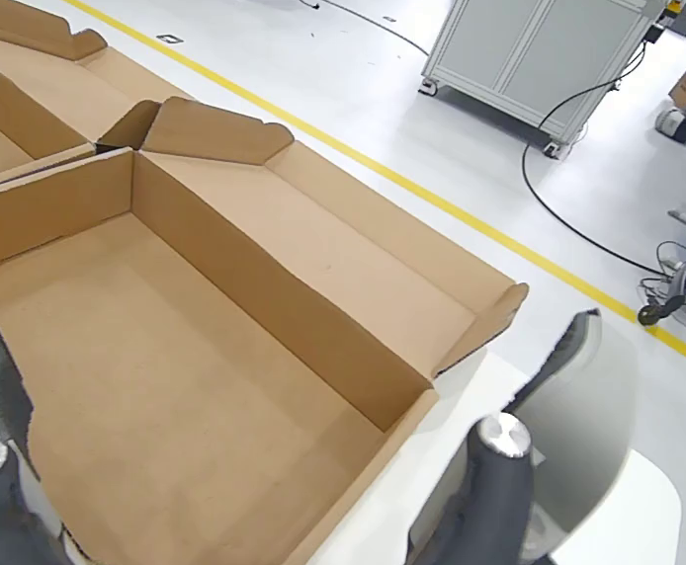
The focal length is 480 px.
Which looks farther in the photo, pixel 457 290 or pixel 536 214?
pixel 536 214

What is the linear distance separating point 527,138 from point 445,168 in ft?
2.695

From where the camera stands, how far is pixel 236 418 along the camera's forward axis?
32.7cm

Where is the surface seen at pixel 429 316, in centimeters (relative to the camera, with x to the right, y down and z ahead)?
(7.4, 3.1, 43.3)

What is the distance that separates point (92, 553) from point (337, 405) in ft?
0.635

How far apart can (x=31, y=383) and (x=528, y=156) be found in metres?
2.580

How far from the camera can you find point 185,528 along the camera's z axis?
26.3cm

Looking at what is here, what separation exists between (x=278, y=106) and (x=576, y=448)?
2220 millimetres

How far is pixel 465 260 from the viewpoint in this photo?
0.541 metres

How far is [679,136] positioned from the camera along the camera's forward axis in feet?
11.523

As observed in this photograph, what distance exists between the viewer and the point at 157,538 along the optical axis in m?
0.253

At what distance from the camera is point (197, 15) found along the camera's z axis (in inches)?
106.41

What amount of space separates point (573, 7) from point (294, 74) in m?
1.278

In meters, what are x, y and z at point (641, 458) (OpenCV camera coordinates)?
(0.261, 0.156, 0.441)

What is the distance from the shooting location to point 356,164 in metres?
1.947

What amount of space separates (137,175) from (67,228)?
78 millimetres

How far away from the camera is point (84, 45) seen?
0.632 metres

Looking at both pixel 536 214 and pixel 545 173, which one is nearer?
pixel 536 214

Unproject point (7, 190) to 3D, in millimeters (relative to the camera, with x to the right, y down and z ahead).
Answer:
(-250, -70, 318)

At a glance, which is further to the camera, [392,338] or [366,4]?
[366,4]

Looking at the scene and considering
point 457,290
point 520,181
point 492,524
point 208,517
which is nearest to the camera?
point 492,524

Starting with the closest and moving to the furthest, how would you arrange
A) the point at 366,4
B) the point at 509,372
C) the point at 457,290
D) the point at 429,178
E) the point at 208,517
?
the point at 208,517 < the point at 509,372 < the point at 457,290 < the point at 429,178 < the point at 366,4

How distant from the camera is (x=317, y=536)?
0.223m
